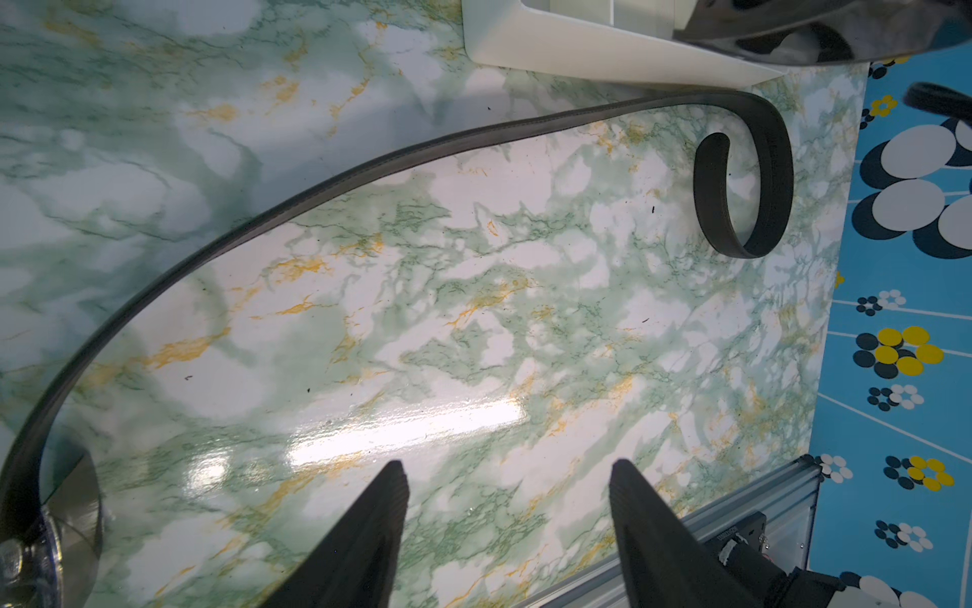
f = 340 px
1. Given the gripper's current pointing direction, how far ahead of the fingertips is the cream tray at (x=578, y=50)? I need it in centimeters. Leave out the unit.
20.5
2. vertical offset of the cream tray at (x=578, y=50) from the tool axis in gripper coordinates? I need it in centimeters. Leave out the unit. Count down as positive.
-11.6
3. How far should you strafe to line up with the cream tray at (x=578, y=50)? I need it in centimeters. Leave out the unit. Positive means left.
-5.1
